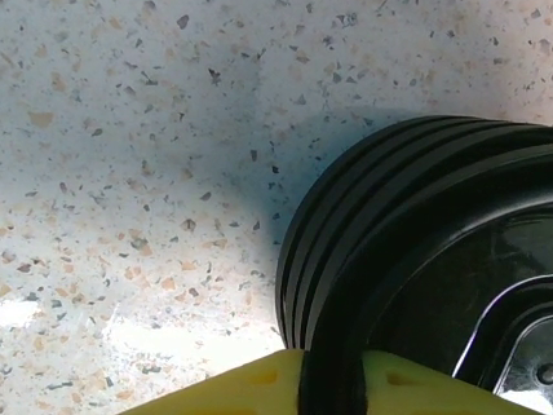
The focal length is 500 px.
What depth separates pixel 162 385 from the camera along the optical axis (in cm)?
15.0

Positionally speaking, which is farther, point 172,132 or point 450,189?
point 172,132

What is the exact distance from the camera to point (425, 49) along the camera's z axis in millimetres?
140

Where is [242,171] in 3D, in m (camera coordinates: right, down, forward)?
(-0.009, -0.010, 0.140)

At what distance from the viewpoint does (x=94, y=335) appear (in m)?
0.145

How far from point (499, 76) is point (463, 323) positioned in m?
0.081

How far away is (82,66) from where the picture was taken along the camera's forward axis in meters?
0.129

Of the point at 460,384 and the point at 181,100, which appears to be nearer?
the point at 460,384

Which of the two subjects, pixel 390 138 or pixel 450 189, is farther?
pixel 390 138

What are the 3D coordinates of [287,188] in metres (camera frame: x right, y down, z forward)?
(0.003, -0.006, 0.143)

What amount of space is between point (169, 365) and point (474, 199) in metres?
0.109

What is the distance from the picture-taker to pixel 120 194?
13.7 centimetres

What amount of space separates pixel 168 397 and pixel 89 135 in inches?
3.20

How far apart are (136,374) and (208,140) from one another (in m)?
0.070

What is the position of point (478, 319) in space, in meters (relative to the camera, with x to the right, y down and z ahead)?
(0.042, 0.024, 0.102)

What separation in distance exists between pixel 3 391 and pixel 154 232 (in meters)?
0.059

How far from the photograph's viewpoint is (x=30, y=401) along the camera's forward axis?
0.480 feet

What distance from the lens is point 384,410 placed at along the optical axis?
0.222 ft

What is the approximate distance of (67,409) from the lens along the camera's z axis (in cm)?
14.8

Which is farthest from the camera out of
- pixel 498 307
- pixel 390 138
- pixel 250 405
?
pixel 390 138

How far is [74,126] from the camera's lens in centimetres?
13.2

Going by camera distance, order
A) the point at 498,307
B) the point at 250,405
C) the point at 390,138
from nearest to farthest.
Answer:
the point at 250,405 < the point at 498,307 < the point at 390,138

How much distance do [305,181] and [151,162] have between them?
0.138 feet
